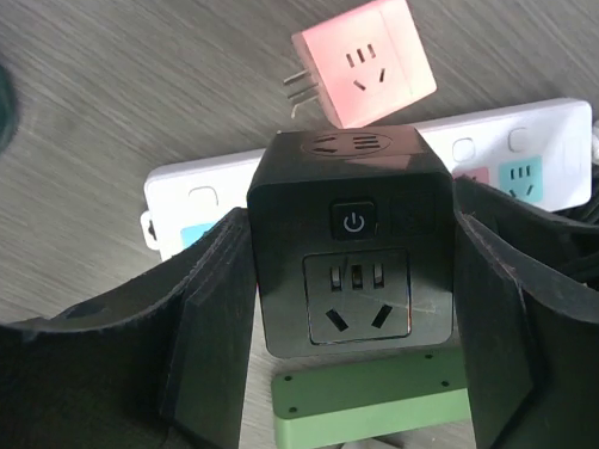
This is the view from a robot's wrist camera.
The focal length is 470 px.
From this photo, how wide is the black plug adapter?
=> 5.7 cm.
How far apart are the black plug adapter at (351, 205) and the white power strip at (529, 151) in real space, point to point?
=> 22.5 cm.
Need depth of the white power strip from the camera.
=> 32.2 cm.
